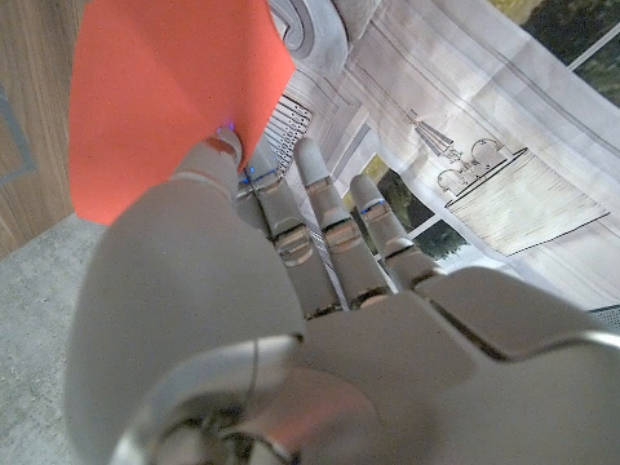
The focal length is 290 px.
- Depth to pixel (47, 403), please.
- 21.1 inches
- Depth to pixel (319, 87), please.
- 18.3 inches
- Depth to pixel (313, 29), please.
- 16.5 inches
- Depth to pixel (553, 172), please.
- 13.7 inches
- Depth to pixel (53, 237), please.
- 26.2 inches
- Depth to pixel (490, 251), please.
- 17.6 inches
